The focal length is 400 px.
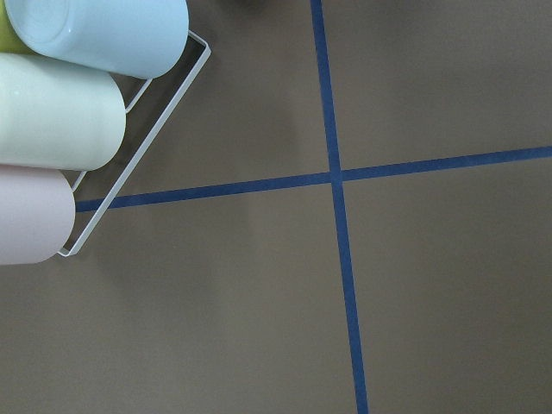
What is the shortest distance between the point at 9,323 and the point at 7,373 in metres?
0.05

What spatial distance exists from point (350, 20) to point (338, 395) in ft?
1.10

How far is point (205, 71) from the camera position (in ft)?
1.18

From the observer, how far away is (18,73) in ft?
0.71

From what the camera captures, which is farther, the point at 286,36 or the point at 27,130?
the point at 286,36

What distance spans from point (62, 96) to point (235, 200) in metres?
0.17

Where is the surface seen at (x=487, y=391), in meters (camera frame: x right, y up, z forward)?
(0.189, -0.163, 0.358)

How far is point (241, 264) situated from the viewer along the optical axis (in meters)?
0.36

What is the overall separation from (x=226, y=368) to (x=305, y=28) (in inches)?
12.35

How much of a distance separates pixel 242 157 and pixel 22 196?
17.5cm

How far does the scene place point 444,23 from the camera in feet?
1.16

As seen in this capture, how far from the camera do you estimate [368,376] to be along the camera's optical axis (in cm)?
36.1

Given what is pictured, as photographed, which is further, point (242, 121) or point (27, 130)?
point (242, 121)

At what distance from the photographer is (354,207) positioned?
1.177 ft

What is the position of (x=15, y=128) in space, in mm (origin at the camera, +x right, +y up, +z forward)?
(-140, 43, 214)

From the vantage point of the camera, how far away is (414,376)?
360mm

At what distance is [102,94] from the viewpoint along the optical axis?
0.26 metres

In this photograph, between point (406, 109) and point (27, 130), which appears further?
point (406, 109)

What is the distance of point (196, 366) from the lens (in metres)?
0.36

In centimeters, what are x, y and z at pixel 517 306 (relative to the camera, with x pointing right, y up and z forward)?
(21.5, -8.7, 35.6)
